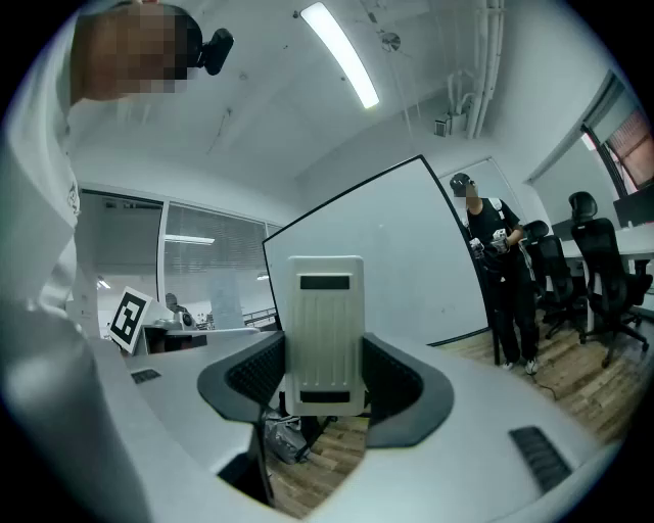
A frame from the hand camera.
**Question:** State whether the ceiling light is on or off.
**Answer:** The ceiling light is on.

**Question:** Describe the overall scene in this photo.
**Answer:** A fisheye view shows an office-like room with white walls, a wood-look floor and a large whiteboard. Two people wearing caps are present, one close by on the left and one standing near black office chairs on the right. A dark two-jawed gripper is in the foreground, with a pale ribbed object between its jaws.

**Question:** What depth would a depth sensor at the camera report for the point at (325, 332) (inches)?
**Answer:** 3.6

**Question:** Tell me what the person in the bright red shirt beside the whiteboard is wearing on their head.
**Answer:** The person beside the whiteboard is wearing a black shirt, not a red one, and has a dark cap on.

